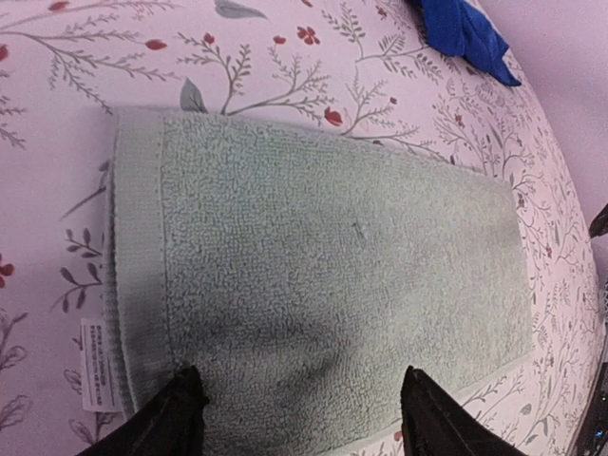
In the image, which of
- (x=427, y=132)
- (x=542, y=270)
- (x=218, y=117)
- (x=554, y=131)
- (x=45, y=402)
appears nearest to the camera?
(x=45, y=402)

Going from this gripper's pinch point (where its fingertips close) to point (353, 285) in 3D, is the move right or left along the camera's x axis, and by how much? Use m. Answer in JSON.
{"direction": "right", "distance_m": 0.022}

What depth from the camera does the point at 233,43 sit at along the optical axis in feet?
0.482

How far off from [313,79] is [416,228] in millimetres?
98

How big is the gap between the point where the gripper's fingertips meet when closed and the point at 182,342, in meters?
0.042

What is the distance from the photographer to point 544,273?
25.8 cm

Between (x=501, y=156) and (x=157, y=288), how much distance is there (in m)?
0.300

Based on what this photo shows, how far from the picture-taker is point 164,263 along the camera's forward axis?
10.2 cm

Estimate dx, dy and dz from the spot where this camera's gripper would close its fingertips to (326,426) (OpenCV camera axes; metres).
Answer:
(0.010, 0.029, 0.018)

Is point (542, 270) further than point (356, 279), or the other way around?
point (542, 270)

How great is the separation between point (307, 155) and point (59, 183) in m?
0.103

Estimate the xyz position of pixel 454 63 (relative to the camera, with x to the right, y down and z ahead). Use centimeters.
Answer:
(15.2, -15.9, 27.1)

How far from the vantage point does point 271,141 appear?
135 mm

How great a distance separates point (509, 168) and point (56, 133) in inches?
13.37

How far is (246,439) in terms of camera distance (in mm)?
97

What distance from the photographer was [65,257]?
0.295 ft

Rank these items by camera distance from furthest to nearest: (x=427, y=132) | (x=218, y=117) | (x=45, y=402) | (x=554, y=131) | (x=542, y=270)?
(x=554, y=131), (x=542, y=270), (x=427, y=132), (x=218, y=117), (x=45, y=402)

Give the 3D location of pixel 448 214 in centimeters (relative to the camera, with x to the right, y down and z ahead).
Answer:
(8.9, -0.5, 18.3)

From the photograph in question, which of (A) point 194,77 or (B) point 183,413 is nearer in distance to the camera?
(B) point 183,413

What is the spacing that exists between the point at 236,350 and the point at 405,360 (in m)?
0.082

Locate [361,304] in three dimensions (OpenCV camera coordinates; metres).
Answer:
(0.026, 0.035, 0.134)

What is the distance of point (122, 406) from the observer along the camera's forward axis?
8.6cm

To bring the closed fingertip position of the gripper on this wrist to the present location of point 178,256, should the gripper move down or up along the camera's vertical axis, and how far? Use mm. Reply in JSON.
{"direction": "up", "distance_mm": 41}

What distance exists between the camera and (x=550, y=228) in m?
0.294

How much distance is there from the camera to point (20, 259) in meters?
0.081

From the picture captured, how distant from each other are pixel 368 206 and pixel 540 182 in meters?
0.297

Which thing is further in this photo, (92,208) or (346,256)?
(346,256)
